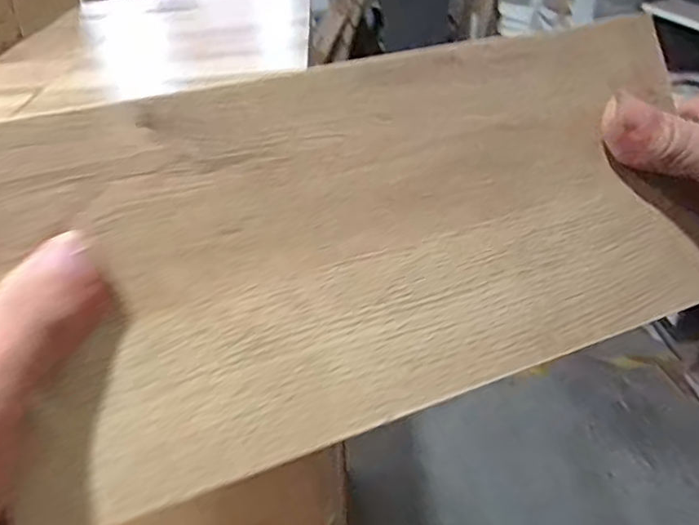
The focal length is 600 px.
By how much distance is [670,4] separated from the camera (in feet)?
8.138

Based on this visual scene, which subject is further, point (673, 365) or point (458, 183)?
point (673, 365)

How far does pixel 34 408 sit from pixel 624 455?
6.994ft

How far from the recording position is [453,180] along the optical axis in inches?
9.27

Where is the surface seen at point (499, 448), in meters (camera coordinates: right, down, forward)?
(0.469, 0.587, 1.950)

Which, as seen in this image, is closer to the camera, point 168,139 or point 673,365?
point 168,139

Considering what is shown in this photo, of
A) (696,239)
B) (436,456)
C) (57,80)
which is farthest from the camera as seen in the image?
(436,456)

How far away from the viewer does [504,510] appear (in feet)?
6.009

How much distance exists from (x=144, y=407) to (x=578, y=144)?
0.202m

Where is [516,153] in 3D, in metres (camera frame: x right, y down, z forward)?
(0.067, -0.045, 0.248)

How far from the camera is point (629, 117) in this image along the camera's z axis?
251mm

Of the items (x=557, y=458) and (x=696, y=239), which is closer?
(x=696, y=239)

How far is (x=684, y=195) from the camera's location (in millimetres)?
277

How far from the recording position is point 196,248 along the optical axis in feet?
0.645

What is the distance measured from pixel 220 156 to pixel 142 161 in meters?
0.026

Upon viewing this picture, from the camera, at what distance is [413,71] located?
230 millimetres

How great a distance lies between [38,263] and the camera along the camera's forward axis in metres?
0.164

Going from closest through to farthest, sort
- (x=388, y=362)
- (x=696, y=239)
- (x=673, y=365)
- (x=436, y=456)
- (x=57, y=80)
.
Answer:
1. (x=388, y=362)
2. (x=696, y=239)
3. (x=57, y=80)
4. (x=436, y=456)
5. (x=673, y=365)

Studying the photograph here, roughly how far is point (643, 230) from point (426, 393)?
0.126 meters

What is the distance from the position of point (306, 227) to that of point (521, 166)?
0.097m

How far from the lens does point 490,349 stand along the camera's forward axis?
0.773ft

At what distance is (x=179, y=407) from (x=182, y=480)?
0.023m

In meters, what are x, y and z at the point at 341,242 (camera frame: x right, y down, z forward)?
(-0.003, -0.007, 0.216)
